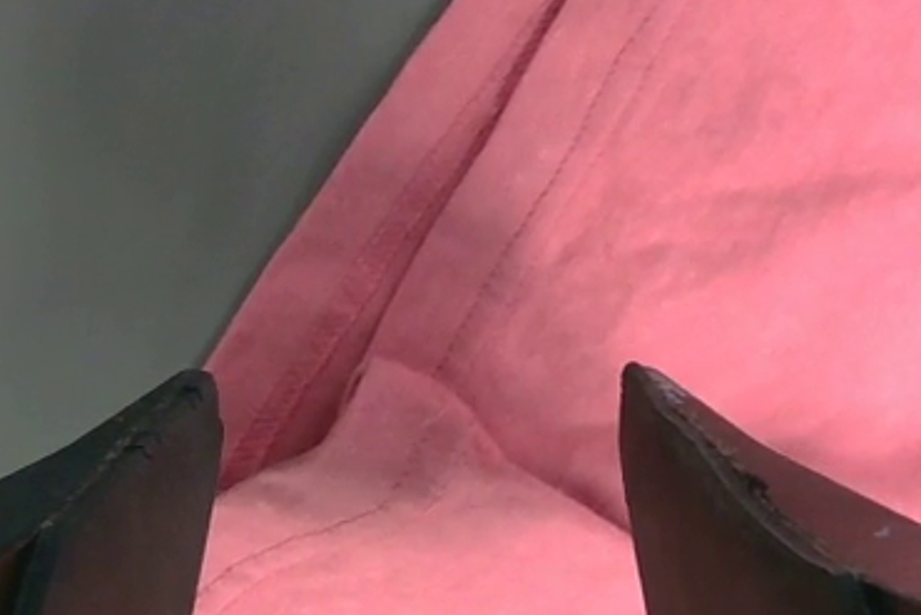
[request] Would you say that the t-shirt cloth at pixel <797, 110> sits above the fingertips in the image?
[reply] Yes.
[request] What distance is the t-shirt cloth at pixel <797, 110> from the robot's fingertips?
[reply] Distance is 9.2cm.
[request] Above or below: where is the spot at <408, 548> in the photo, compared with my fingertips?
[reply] In the photo, the spot at <408, 548> is below the fingertips.
